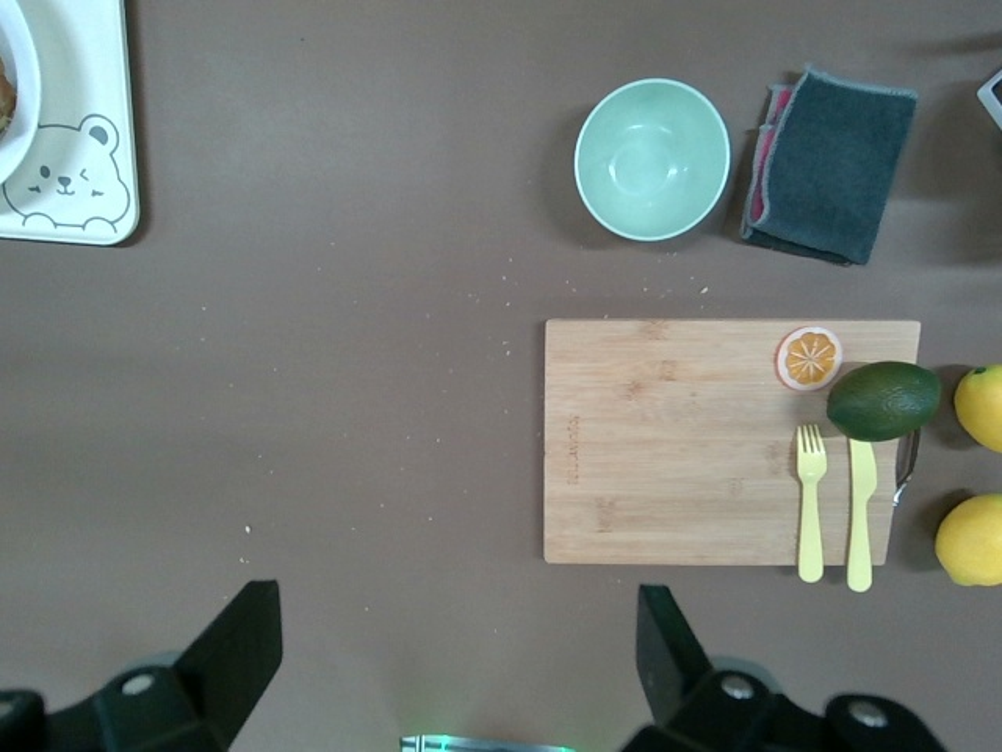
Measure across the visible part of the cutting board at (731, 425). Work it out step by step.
Real span: about 23.6 cm
Opposite edges: (731, 321), (731, 564)
Span in the image = 564 - 321 = 243 px
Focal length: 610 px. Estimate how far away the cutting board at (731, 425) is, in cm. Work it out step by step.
Distance = focal length * real span / span in the image = 610 * 23.6 / 243 = 59.2 cm
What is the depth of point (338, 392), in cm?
57.8
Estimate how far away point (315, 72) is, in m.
0.51
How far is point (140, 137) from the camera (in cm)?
53.2
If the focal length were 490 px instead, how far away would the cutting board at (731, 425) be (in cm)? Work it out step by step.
Distance = focal length * real span / span in the image = 490 * 23.6 / 243 = 47.6 cm
